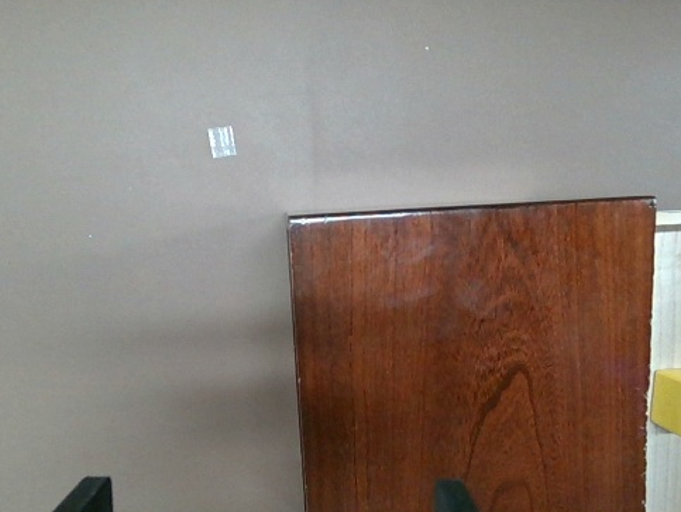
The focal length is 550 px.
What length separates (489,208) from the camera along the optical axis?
38.0 centimetres

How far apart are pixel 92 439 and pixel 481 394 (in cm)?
42.0

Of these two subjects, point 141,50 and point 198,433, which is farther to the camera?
point 198,433

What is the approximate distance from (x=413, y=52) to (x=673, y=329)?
14.16 inches

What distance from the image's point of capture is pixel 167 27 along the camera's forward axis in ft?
1.771

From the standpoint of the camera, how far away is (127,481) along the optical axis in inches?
22.54

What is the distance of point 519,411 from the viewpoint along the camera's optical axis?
15.52 inches

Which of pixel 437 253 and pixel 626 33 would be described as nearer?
pixel 437 253

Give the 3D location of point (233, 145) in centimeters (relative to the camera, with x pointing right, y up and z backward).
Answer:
(-11.0, 11.2, -55.7)

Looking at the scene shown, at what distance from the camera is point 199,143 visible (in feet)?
1.816

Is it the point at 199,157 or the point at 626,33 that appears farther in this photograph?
the point at 626,33

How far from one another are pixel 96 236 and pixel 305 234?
11.48 inches

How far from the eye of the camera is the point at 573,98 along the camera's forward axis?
596 mm

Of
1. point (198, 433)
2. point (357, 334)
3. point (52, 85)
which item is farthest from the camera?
point (198, 433)

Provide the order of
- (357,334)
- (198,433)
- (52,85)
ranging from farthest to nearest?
(198,433) > (52,85) > (357,334)

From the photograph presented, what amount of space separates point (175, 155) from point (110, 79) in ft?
0.316

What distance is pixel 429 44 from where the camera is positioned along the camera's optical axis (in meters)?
0.573

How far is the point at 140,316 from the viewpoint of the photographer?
0.561 metres

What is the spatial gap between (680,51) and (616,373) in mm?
395

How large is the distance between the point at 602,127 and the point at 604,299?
11.12 inches

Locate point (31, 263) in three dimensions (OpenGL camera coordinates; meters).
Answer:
(-0.318, -0.007, -0.543)

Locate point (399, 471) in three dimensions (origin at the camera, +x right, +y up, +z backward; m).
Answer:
(0.042, -0.155, -0.387)

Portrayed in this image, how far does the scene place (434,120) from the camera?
0.580 metres
